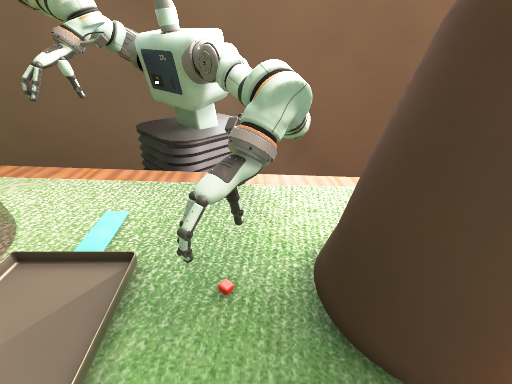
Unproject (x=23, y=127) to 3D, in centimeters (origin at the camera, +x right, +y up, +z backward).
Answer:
(-125.7, 34.9, -136.3)

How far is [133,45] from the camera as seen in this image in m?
0.907

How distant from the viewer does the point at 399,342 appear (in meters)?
0.297

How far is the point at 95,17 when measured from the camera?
59.2cm

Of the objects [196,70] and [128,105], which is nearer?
[196,70]

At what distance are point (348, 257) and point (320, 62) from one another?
127.5cm

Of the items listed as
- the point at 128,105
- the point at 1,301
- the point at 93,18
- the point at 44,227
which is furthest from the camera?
the point at 128,105

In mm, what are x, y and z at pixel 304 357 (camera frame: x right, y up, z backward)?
(61, -209, -318)

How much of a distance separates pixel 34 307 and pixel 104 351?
0.125 meters

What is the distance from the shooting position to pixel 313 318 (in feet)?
1.206

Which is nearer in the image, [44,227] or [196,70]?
[44,227]

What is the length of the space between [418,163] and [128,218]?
540mm

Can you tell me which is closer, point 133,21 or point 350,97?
point 133,21

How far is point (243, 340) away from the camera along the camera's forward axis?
331 mm

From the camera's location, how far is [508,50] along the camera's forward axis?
0.208 meters

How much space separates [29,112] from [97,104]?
13.99 inches

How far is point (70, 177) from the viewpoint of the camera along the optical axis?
71.4 centimetres

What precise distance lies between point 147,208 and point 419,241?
0.536 m

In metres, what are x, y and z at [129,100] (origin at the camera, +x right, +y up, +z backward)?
(-0.675, 0.488, -1.346)

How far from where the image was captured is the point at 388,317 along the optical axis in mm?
302

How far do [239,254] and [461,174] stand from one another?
35.4cm

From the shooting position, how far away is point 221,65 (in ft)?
2.205

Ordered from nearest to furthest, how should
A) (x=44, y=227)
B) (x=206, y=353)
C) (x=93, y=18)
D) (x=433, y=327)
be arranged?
(x=433, y=327)
(x=206, y=353)
(x=44, y=227)
(x=93, y=18)
